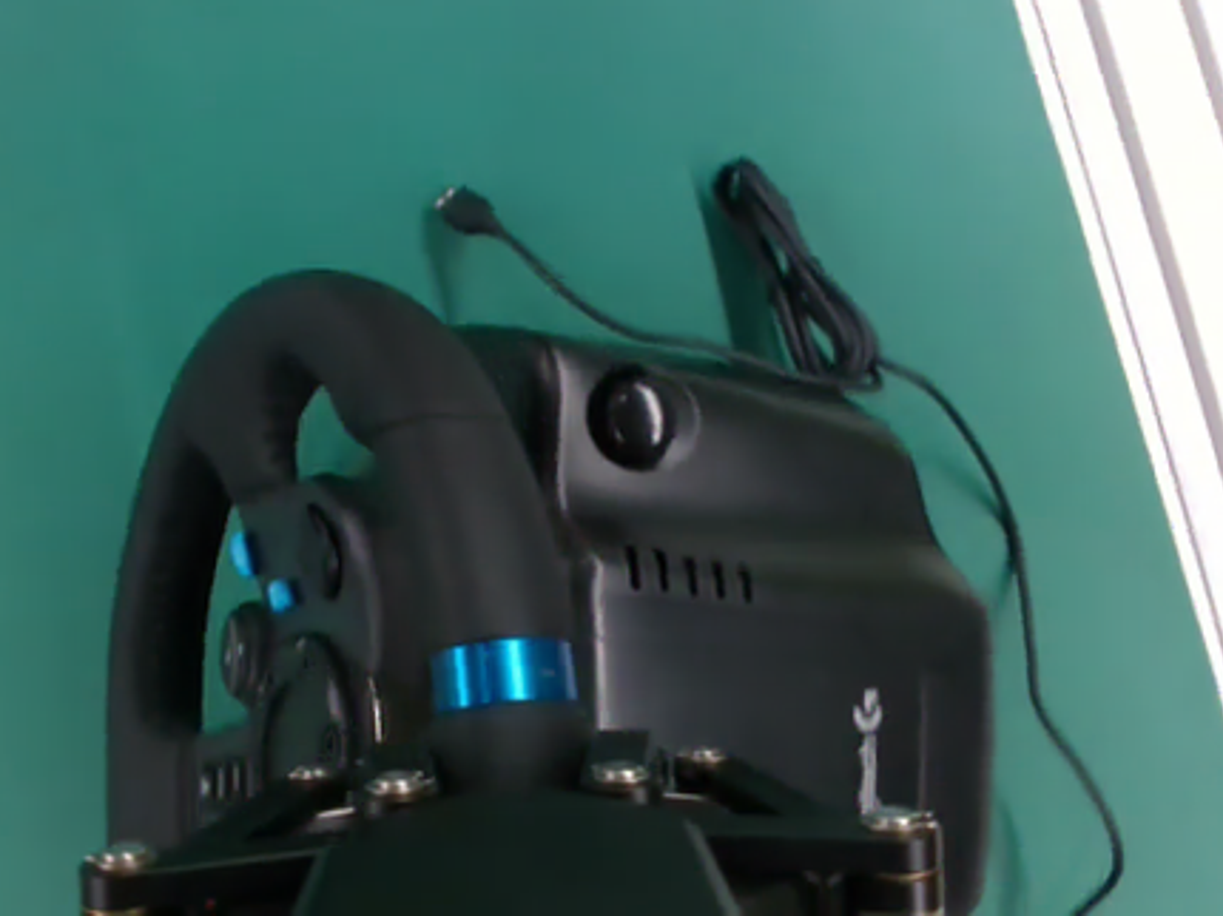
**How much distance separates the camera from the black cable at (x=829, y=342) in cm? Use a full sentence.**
The camera is separated from the black cable at (x=829, y=342) by 50.0 centimeters.

